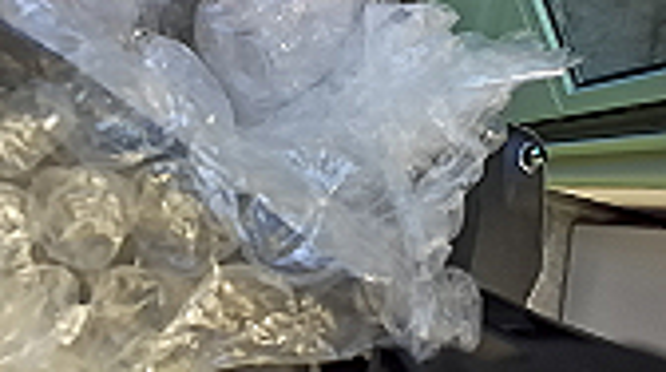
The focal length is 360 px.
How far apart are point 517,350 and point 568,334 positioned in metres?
0.02

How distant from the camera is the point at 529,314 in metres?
0.14

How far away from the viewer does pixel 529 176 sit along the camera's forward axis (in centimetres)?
60.6

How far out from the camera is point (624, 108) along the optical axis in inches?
25.20

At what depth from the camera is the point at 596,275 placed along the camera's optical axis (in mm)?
1048

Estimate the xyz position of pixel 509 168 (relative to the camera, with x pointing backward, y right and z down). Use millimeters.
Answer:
(-596, 292, -30)

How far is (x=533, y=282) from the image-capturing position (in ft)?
1.91

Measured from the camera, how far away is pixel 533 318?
5.28 inches

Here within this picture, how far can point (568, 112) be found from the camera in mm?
688

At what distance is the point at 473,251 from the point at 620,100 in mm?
392

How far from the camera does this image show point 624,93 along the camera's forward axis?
2.020 ft

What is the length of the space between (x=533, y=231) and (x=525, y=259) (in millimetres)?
56

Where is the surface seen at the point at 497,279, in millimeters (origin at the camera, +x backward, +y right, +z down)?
(-545, 250, 141)

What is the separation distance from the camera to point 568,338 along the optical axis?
11.9cm

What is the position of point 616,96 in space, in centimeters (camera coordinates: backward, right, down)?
(-62.3, 49.2, -15.5)
